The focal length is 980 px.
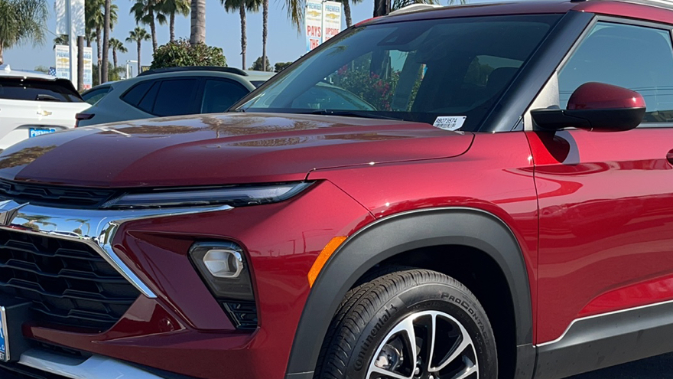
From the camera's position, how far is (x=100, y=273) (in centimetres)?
306

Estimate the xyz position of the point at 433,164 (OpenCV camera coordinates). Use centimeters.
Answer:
(33, -8, 331)

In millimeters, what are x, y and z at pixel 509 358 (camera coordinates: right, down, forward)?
(645, 630, 3578)

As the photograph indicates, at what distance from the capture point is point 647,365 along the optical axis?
5.35 m

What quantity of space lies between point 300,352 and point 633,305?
158 centimetres

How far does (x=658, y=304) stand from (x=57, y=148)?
2.43 m

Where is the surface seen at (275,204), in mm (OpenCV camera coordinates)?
(-181, 45, 2965)

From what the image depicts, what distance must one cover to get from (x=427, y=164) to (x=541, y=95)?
682mm

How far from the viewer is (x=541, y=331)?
358cm

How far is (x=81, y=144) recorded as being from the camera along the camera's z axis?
343cm

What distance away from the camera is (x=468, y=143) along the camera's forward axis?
11.3 ft

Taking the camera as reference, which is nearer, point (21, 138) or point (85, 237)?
point (85, 237)

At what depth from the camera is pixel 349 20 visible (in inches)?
1699

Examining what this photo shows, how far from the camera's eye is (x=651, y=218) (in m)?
3.85

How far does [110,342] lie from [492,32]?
2.07 metres

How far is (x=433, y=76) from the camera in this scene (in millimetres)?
4045

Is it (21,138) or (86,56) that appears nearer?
(21,138)

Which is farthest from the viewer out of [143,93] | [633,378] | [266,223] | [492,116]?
[143,93]

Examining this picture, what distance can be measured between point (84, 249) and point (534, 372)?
1692 mm

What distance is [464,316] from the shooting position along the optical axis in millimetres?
3343

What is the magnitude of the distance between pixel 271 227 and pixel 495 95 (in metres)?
1.21

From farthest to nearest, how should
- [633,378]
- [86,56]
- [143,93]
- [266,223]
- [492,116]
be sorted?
[86,56], [143,93], [633,378], [492,116], [266,223]

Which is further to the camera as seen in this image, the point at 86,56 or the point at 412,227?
the point at 86,56
